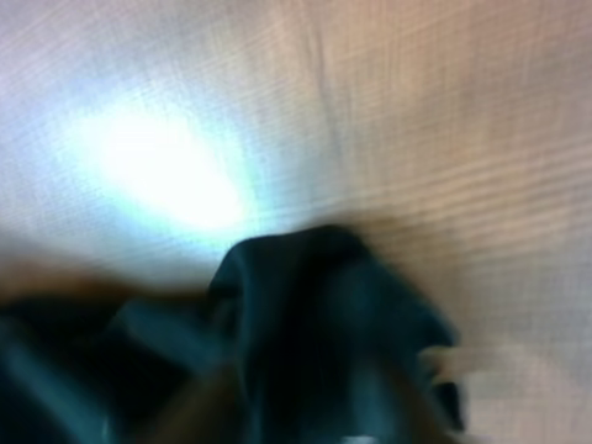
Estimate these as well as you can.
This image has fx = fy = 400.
(1) I'd like the distance from the camera to the point at (148,30). Write numbers in words.
Solution: one hundred sixty-three millimetres
(2) Which one is farther, camera-wise: the point at (49,53) or the point at (376,17)?
Solution: the point at (49,53)
(3) At what distance from the camera does the point at (220,156) appear? Write numbers in words.
Solution: one hundred fifty-nine millimetres
(4) Work out how far the point at (550,424) is from the point at (421,221). Write numbers in words.
Solution: seventy-seven millimetres
(5) Does the point at (553,233) lie beyond 80 millimetres of the camera? Yes or no?
Solution: yes
(6) depth from camera for the point at (550,424)
Write numbers in words.
Solution: one hundred twenty-five millimetres
(7) Work out how far the point at (421,221) is from the camera's viewpoint. Write numbers in words.
Solution: one hundred thirty-one millimetres
